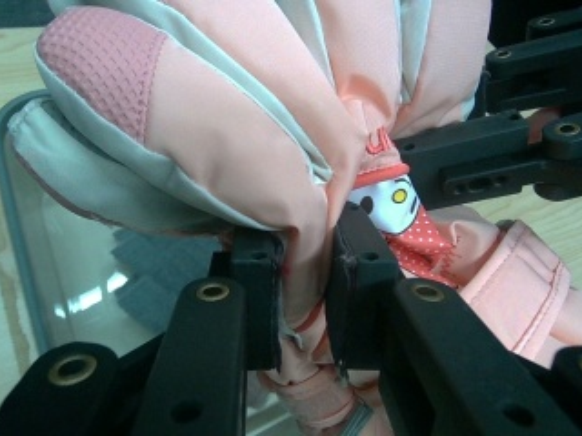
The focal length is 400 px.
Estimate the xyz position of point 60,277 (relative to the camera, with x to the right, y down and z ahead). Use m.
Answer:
(-0.164, 0.042, 0.268)

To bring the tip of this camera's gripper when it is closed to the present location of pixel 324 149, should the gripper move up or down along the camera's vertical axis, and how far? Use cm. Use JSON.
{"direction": "up", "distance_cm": 2.2}

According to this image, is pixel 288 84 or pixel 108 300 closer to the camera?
pixel 288 84

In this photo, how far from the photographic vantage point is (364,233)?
0.275 feet

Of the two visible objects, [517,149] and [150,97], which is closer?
[150,97]

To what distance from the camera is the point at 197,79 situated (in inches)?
2.70

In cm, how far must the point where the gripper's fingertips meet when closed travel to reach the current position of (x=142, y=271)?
19.8

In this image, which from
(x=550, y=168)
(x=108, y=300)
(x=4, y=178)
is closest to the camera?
(x=550, y=168)

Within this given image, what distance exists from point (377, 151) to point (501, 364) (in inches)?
1.99

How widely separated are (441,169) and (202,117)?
0.195 feet

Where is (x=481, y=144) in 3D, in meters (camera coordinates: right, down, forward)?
(0.050, -0.019, 0.108)

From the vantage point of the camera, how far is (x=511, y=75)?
13.5 centimetres

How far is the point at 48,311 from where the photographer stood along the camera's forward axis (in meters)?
0.247

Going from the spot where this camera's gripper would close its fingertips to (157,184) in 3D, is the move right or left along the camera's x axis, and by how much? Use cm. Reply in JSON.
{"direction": "left", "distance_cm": 2.6}

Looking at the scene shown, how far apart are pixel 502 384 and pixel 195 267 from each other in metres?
0.250

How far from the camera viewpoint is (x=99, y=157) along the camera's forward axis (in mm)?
72

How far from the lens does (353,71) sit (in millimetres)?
85

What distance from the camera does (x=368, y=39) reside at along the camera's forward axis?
0.084 m

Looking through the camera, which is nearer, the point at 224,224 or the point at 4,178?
the point at 224,224

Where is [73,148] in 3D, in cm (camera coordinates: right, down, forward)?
(-4.0, -1.3, 7.0)

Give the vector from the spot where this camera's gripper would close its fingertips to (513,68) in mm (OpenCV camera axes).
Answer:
(71, -56, 19)

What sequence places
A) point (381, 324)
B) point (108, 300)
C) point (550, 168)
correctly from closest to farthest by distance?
1. point (381, 324)
2. point (550, 168)
3. point (108, 300)

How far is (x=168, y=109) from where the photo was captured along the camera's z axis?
6.7 centimetres

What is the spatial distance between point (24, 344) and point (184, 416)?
0.853 feet

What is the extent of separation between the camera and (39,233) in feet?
0.858

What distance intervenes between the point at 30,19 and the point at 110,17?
1.532m

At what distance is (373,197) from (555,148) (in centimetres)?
4.8
